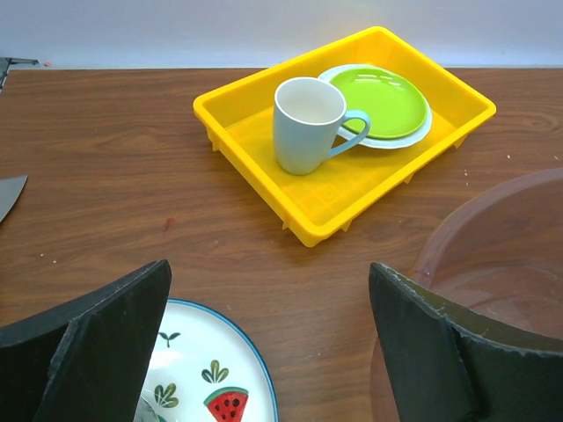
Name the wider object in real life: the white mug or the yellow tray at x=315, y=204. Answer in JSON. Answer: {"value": "yellow tray"}
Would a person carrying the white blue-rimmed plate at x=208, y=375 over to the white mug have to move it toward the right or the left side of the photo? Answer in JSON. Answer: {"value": "right"}
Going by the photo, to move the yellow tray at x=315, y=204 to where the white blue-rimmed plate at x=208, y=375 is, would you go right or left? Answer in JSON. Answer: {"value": "left"}
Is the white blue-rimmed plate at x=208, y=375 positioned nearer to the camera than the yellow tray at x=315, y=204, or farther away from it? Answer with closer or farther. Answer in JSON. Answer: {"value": "closer"}
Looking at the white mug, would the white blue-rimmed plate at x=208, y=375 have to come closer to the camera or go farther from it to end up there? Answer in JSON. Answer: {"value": "farther"}
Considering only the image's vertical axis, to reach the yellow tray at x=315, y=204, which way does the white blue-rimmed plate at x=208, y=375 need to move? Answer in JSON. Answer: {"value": "up"}
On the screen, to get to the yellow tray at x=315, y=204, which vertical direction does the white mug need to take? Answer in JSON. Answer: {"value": "down"}
